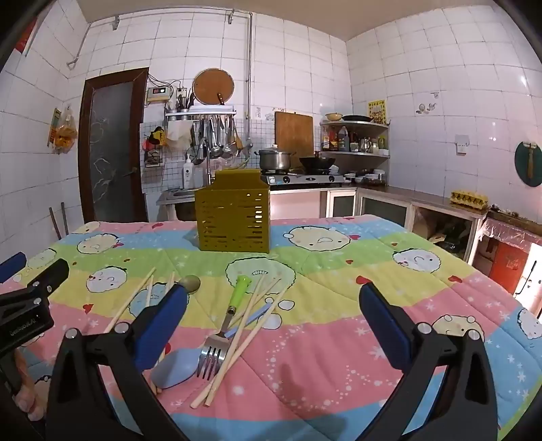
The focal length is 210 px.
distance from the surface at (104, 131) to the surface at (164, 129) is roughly 0.59 m
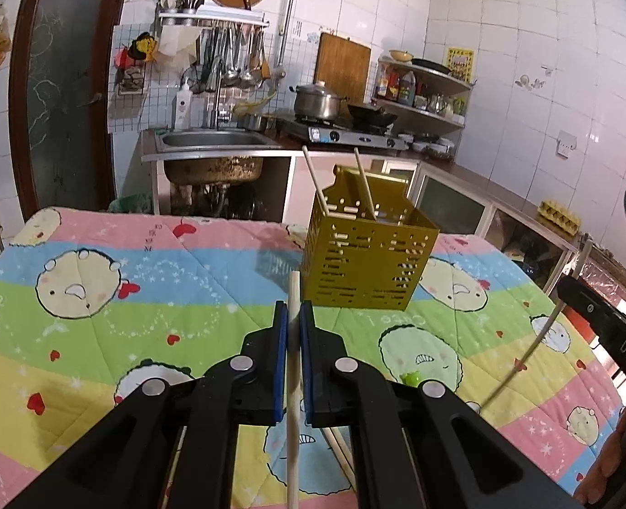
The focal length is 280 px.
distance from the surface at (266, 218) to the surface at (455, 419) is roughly 1.42 m
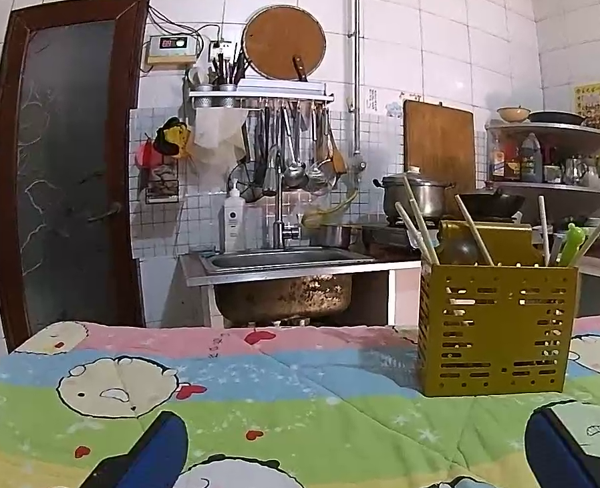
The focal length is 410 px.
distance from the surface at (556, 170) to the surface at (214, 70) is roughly 1.73 m
